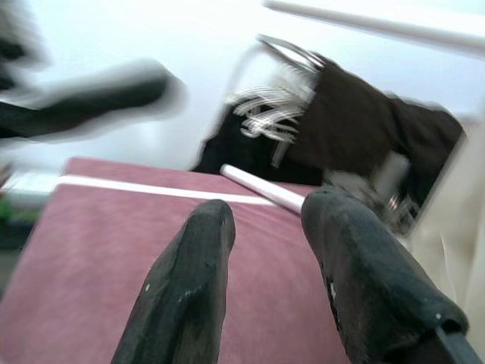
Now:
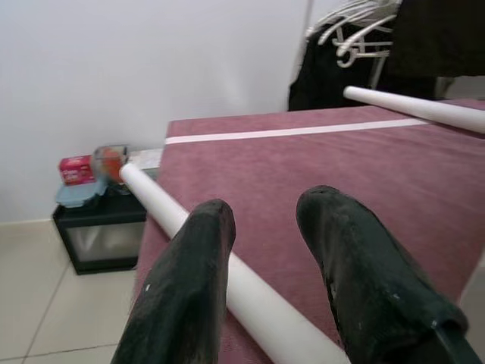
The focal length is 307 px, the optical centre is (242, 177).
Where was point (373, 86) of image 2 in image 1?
[274, 165]
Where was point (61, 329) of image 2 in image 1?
out of view
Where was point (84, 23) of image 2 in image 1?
out of view
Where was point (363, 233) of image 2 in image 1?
on the gripper
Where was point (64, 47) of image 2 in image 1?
out of view
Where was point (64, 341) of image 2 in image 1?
out of view
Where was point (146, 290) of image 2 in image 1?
on the gripper
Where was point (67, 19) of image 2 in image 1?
out of view
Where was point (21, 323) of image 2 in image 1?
out of view
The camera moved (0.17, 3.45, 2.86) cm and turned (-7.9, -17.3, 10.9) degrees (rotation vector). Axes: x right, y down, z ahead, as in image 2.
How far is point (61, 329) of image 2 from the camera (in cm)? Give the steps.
Same point in image 1: out of view, so can't triangulate
Depth by eye ~ 87.8 cm
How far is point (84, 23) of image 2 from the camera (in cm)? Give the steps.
Same point in image 1: out of view, so can't triangulate
Depth by eye ~ 80.9 cm
